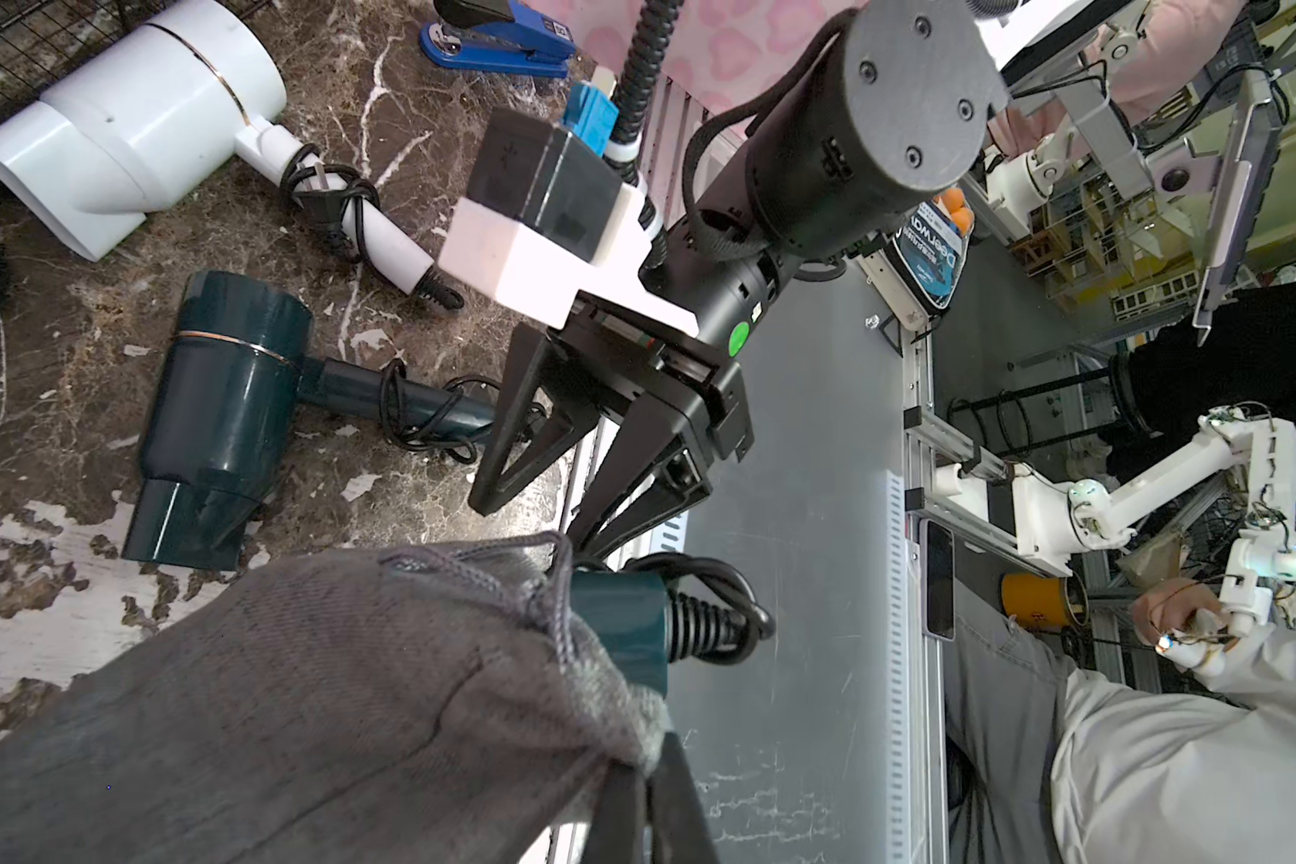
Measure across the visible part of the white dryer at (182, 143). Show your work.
Physical size ≈ 15.8 cm
Edge pixels: (49, 227), (282, 81)
Apparent size = √((282 - 49)² + (227 - 81)²) = 275 px
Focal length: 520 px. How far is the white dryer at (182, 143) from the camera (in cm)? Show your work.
Depth = focal length · physical size / apparent size = 520 · 15.8 / 275 = 29.9 cm
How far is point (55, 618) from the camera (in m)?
0.280
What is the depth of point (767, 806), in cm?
50.9
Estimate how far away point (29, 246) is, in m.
0.303
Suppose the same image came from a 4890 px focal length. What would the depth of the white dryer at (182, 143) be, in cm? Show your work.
Depth = focal length · physical size / apparent size = 4890 · 15.8 / 275 = 281.0 cm
